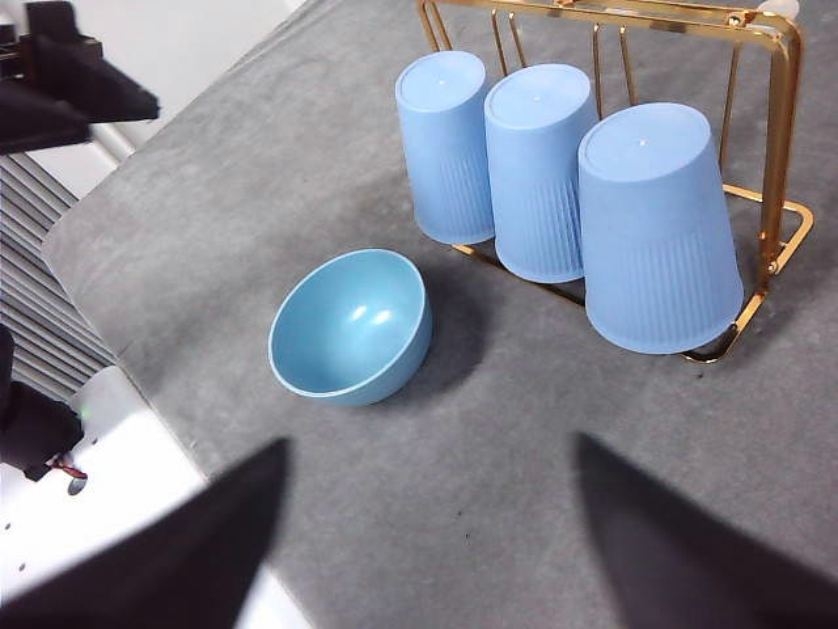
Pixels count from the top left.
From the camera's point of view, which way should the gripper move to get away from the cups, left or right?
left
From the middle of the image, which direction, right or left, should a sideways sweep go so that it meets the cups on its way to the border?
right
